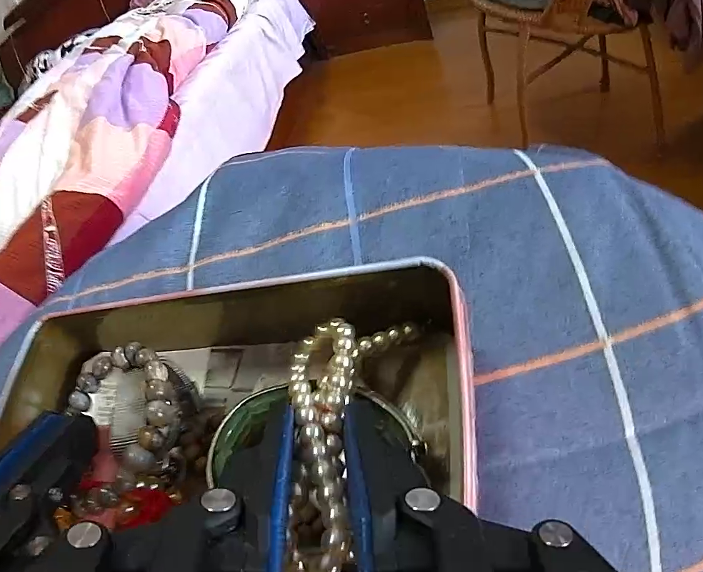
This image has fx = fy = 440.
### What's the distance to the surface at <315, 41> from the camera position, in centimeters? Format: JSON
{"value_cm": 172.9}

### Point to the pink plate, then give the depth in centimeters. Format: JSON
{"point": null, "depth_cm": null}

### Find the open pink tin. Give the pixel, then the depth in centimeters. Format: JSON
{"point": [464, 352], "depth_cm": 10.9}

